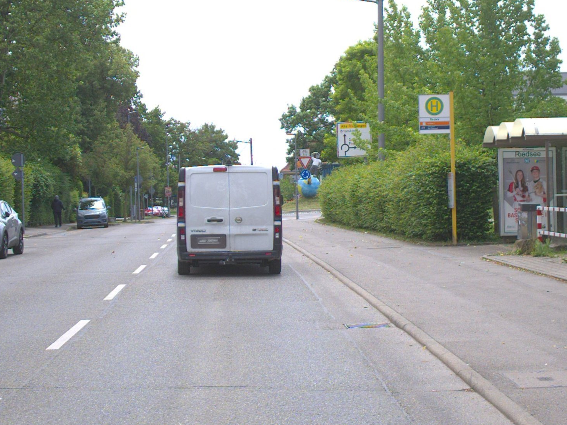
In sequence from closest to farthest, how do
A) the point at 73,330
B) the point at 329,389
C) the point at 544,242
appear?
the point at 329,389 → the point at 73,330 → the point at 544,242

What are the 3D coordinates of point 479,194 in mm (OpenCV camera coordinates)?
(4640, -412, 31521)

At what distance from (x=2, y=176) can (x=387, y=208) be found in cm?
1857

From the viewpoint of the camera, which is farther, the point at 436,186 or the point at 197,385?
the point at 436,186

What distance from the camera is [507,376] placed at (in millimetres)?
10547

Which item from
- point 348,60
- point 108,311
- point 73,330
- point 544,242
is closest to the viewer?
point 73,330

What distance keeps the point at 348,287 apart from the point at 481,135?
52.1 feet

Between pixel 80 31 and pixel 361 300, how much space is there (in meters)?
63.8

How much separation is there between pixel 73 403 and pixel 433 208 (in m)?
23.3

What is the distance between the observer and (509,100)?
35149 mm

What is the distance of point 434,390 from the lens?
10.2 meters

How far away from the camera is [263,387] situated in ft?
33.9

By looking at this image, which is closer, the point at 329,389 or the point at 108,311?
the point at 329,389

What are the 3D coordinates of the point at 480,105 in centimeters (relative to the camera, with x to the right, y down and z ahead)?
(535, -289, 3607)

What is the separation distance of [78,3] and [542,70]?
47056 mm

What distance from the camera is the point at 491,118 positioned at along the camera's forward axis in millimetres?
36456

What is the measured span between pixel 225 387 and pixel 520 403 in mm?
2310

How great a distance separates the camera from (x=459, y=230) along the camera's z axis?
31559 millimetres

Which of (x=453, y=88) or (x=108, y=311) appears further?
(x=453, y=88)

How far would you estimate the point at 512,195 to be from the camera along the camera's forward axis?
30517mm

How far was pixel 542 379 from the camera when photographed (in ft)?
34.0

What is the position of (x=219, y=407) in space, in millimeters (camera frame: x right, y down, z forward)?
(-453, 1365, 9344)

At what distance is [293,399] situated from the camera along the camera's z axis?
31.8 ft
